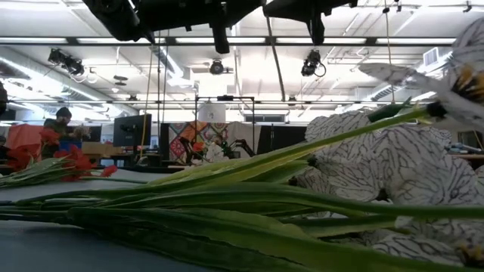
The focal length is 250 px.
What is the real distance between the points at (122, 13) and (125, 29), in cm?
2.7
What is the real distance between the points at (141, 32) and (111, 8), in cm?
5.2
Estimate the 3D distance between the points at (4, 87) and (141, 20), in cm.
25.1
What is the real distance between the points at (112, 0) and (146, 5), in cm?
4.9
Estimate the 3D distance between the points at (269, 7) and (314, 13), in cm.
8.4
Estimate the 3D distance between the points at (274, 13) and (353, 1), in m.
0.13
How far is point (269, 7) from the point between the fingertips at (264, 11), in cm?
1.3
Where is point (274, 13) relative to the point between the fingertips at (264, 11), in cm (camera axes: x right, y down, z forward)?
1.6, 0.6, -0.7
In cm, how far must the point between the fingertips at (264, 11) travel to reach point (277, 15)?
2.5
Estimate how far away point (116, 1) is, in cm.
37.9
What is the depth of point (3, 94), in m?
0.41
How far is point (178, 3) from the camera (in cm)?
39.3
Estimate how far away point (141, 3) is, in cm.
39.5
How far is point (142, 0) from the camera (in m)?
0.40
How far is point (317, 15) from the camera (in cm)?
42.1
